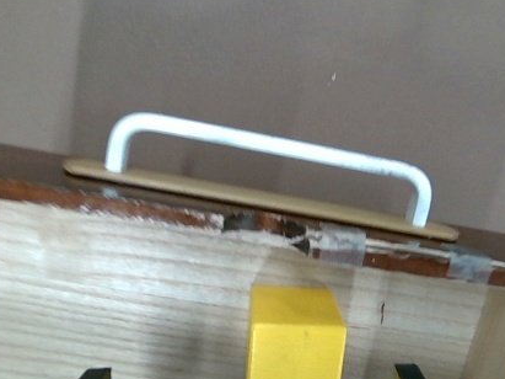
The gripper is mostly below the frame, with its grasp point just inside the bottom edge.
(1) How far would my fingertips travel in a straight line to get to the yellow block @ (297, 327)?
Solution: It's 7 centimeters.
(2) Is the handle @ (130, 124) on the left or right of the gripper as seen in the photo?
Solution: I'm going with left.
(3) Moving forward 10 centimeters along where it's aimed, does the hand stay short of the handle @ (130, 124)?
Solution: No.
